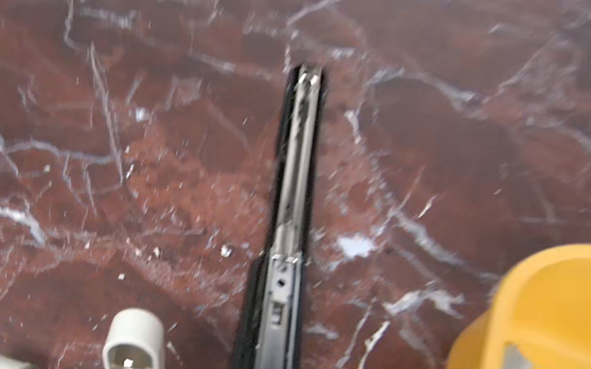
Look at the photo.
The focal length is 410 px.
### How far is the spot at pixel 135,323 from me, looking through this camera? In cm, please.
Close to 14.5 centimeters.

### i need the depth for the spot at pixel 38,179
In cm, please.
Roughly 24.7 centimeters.

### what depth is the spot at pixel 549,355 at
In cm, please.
The camera is 24.7 centimeters from the spot at pixel 549,355.

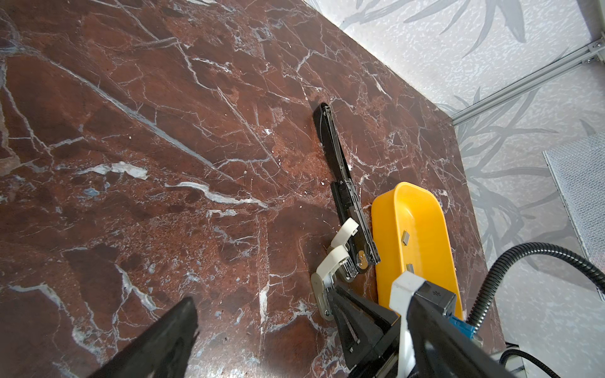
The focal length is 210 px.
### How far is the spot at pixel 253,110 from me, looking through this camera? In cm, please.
Close to 33.6 centimeters.

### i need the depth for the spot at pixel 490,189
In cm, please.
Roughly 73.3 centimeters.

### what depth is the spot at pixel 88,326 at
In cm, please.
The camera is 18.3 centimeters from the spot at pixel 88,326.

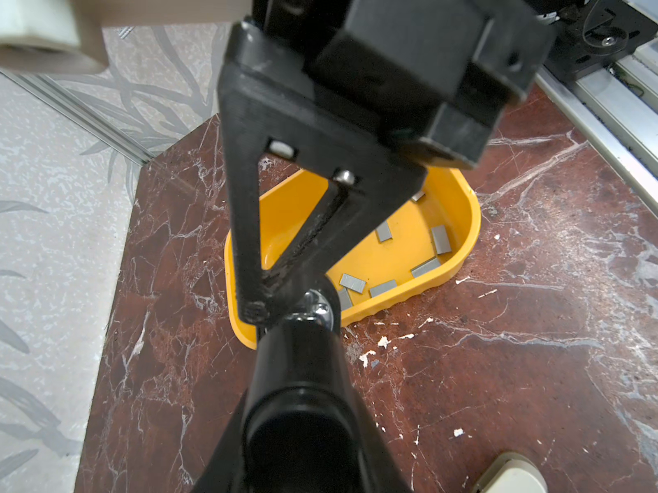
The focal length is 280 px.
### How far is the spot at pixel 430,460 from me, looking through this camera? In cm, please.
Close to 22.5 centimeters.

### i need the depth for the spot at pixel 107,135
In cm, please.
Roughly 62.3 centimeters.

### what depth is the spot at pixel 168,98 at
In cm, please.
The camera is 61.2 centimeters from the spot at pixel 168,98.

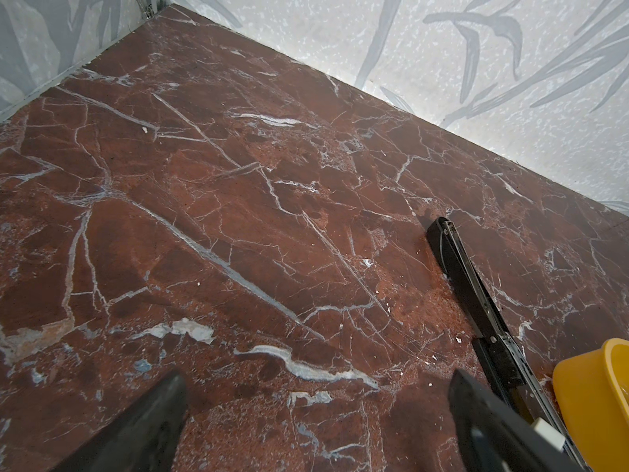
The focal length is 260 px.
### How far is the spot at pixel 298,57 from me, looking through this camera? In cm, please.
Close to 50.6 centimeters.

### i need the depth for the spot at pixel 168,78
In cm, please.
Roughly 34.5 centimeters.

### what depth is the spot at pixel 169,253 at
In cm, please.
The camera is 23.2 centimeters from the spot at pixel 169,253.

